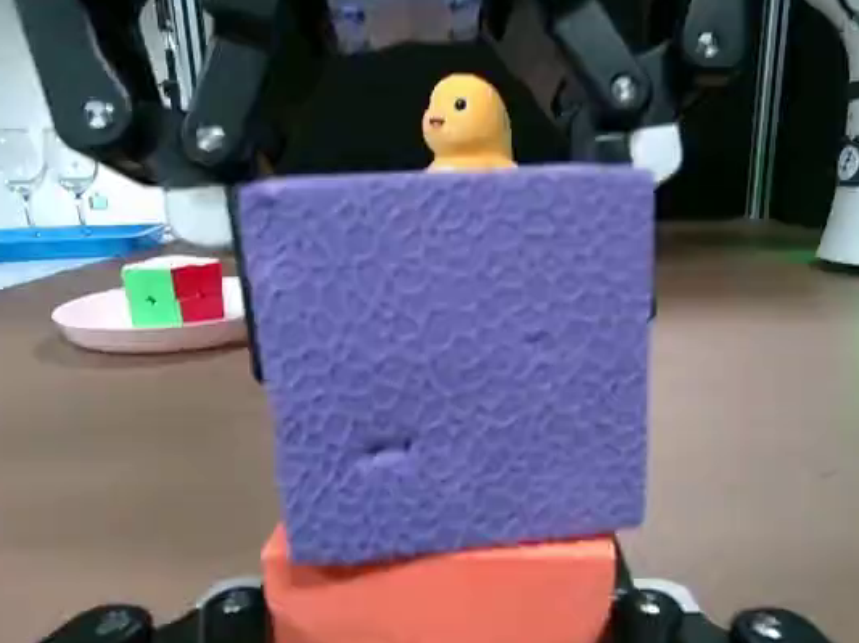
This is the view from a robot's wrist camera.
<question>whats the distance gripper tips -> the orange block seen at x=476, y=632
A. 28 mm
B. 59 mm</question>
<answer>B.</answer>
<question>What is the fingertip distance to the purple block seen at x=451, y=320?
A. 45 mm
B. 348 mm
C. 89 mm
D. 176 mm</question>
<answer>C.</answer>
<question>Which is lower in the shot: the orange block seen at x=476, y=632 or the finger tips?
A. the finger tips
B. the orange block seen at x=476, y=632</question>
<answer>B.</answer>
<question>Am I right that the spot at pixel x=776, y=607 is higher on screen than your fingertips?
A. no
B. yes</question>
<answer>A.</answer>
